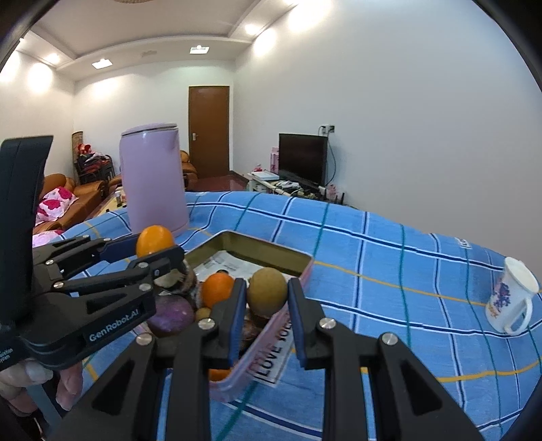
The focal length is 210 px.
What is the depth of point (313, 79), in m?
1.644
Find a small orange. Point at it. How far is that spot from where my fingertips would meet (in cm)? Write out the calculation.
Where the fingertips would meet: at (266, 289), depth ≈ 12.9 cm
Small orange: at (216, 288), depth ≈ 21.5 cm
Forward = object depth - fingertip depth = 21.5 - 12.9 = 8.6 cm
Right of the fingertips ≈ -5.4 cm
Down from the fingertips ≈ 2.4 cm
Distance = √(forward² + right² + down²) = √(8.6² + (-5.4)² + 2.4²) = 10.4 cm
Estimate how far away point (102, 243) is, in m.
0.137
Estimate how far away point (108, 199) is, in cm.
172.1
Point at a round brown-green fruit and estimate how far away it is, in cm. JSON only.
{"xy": [267, 296], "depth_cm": 10.9}
